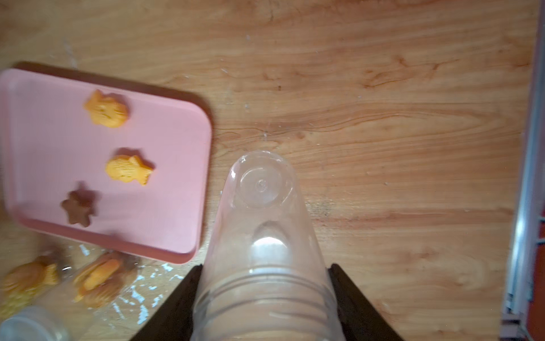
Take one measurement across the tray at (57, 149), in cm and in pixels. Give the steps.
True size ~ 22.5 cm
Opposite edges: (83, 241), (113, 87)
Apparent size = sqrt((113 - 83)**2 + (241 - 87)**2) = 157 px
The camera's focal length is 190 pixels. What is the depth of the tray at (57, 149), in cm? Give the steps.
Distance = focal length * true size / apparent size = 190 * 22.5 / 157 = 27.2 cm
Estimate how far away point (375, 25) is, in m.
0.220
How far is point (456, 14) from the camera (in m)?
0.211
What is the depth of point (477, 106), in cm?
22.5
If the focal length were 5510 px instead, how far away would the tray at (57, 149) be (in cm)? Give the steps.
Distance = focal length * true size / apparent size = 5510 * 22.5 / 157 = 789.6 cm
